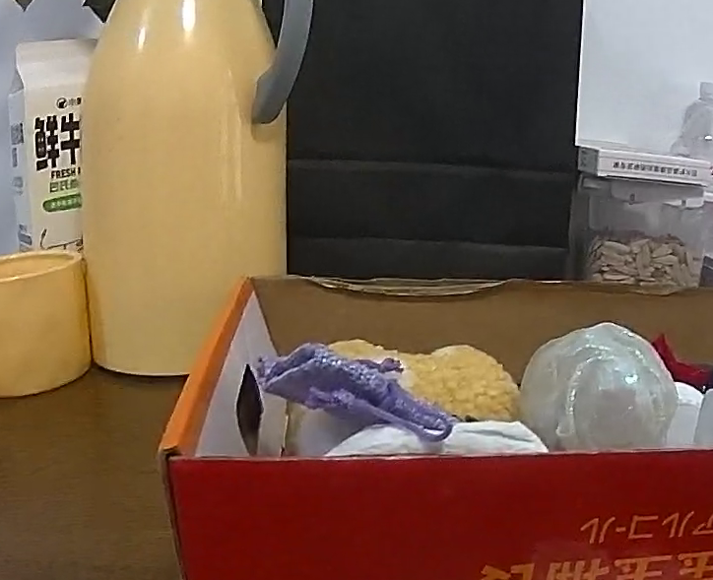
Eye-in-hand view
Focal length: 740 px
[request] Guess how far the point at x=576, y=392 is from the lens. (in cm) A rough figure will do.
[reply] Estimated at 25cm.
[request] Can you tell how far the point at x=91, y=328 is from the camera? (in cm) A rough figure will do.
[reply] 47cm.
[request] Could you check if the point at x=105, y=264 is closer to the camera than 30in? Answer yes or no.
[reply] yes
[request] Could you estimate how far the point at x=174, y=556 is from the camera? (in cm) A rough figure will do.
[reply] It's about 26cm away.
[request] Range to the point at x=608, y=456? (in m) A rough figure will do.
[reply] Somewhere near 0.19m.
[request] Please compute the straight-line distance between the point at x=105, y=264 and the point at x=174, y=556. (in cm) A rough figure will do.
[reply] Close to 24cm.
